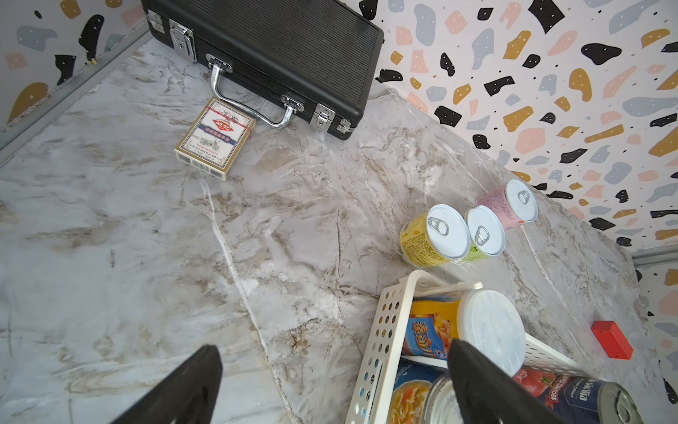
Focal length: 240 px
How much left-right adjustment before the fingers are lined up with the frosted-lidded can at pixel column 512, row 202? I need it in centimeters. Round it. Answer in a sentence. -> I need to move sideways to line up with the frosted-lidded can at pixel column 512, row 202, and the move is 30 centimeters right.
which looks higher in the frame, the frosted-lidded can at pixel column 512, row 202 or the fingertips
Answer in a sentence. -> The frosted-lidded can at pixel column 512, row 202 is higher in the frame.
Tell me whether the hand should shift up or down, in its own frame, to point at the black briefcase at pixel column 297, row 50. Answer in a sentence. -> For pointing at the black briefcase at pixel column 297, row 50, the required vertical shift in the tool frame is up.
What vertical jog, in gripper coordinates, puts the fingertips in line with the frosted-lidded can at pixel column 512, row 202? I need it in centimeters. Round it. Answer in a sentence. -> For the arm to point straight at the frosted-lidded can at pixel column 512, row 202, its up/down shift in the gripper's frame is 7 centimeters down.
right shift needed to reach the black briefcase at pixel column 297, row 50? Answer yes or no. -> No
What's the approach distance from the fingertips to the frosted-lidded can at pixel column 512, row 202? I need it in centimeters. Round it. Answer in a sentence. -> The approach-axis offset between the TCP and the frosted-lidded can at pixel column 512, row 202 is 31 centimeters.
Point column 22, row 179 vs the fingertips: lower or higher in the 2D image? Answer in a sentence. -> Point column 22, row 179 is higher in the 2D image.
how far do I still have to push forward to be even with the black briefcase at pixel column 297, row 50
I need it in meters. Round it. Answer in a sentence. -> In the gripper's forward direction, the gap from the tips to the black briefcase at pixel column 297, row 50 measures 0.33 meters.
